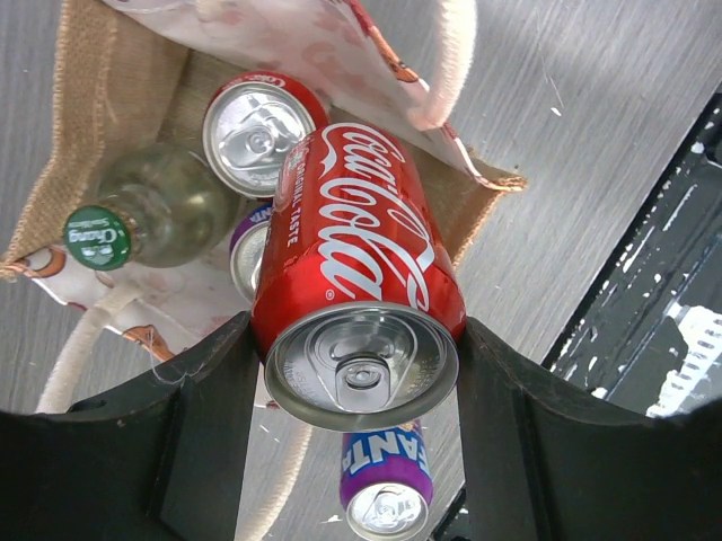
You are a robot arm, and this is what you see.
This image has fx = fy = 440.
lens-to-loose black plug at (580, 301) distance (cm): Not in view
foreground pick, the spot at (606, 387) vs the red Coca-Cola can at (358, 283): red Coca-Cola can at (358, 283)
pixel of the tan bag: (79, 135)
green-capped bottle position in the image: (148, 207)
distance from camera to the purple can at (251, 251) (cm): 22.9
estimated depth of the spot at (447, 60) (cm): 11.6
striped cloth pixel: No striped cloth in view
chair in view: Nope
